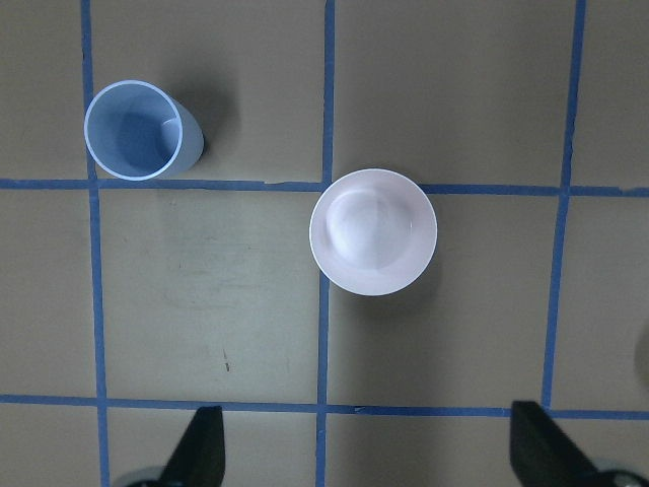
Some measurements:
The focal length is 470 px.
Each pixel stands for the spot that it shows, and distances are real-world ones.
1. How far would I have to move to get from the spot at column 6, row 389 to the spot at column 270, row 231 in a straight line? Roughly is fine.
34 centimetres
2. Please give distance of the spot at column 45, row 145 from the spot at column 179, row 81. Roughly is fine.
15 centimetres
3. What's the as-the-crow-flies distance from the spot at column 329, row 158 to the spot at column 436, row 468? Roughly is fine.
36 centimetres
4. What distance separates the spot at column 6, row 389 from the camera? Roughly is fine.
51 centimetres
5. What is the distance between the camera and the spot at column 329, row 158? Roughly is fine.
48 centimetres
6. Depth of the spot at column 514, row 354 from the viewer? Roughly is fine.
50 centimetres
